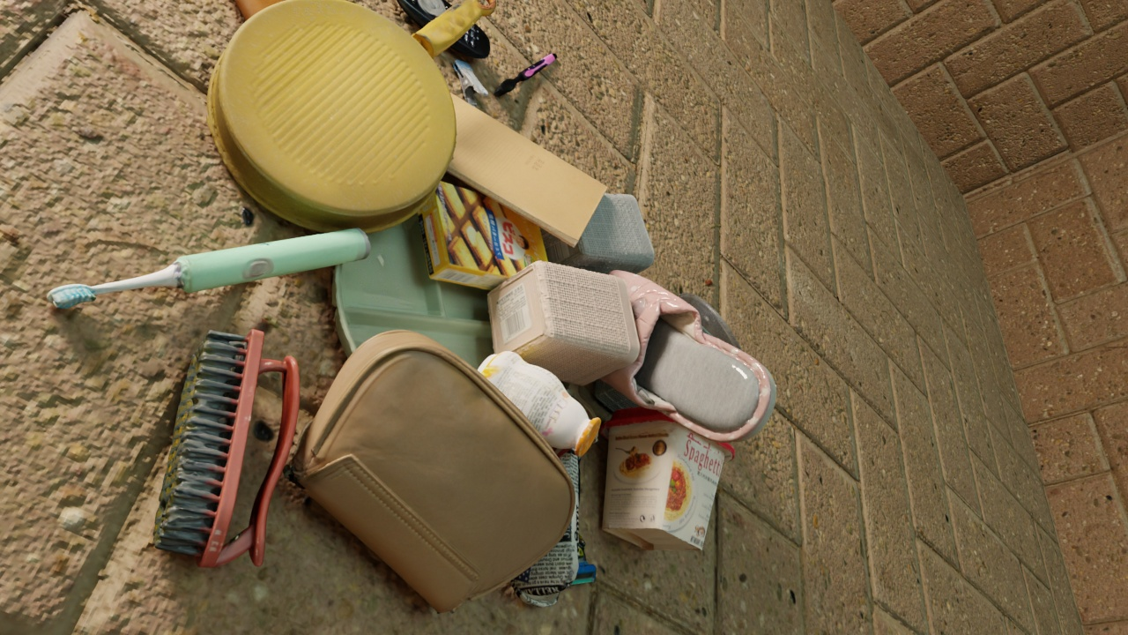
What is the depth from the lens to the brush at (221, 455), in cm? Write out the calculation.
Edge pixels: (254, 328), (206, 566)
True span across the line of sight ≈ 15.4 cm
Apparent span = √((254 − 206)² + (566 − 328)²) = 243 px
Focal length ≈ 810 px
Depth = focal length × true span / apparent span = 810 × 15.4 / 243 = 51.3 cm
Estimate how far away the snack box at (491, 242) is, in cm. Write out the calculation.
Edge pixels: (423, 234), (541, 234)
True span across the line of sight ≈ 11.0 cm
Apparent span = 541 − 423 = 118 px
Depth = focal length × true span / apparent span = 810 × 11.0 / 118 = 75.5 cm
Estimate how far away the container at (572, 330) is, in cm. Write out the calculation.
Edge pixels: (490, 322), (635, 322)
True span across the line of sight ≈ 13.5 cm
Apparent span = 635 − 490 = 145 px
Depth = focal length × true span / apparent span = 810 × 13.5 / 145 = 75.4 cm
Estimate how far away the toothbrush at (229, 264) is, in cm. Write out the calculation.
Edge pixels: (46, 297), (369, 244)
True span across the line of sight ≈ 22.9 cm
Apparent span = √((369 − 46)² + (297 − 244)²) = 327 px
Depth = focal length × true span / apparent span = 810 × 22.9 / 327 = 56.7 cm
